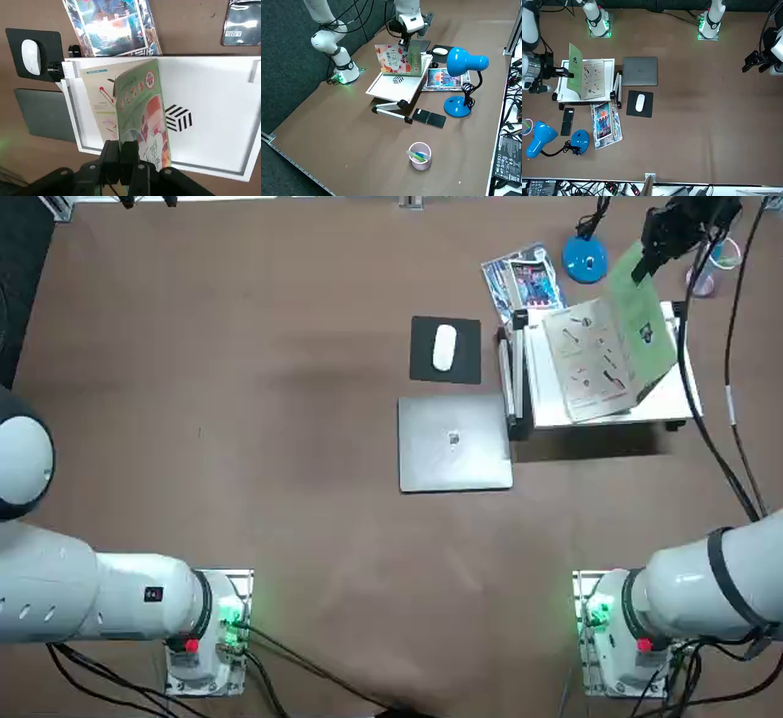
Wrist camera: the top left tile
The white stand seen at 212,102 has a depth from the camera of 30.0 cm.
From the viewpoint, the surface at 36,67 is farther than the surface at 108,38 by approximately 11.0 cm.
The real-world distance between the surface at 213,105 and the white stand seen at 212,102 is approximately 0.7 cm.
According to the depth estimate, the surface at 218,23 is 34.3 cm from the camera.
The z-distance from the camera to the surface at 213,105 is 30.1 cm.
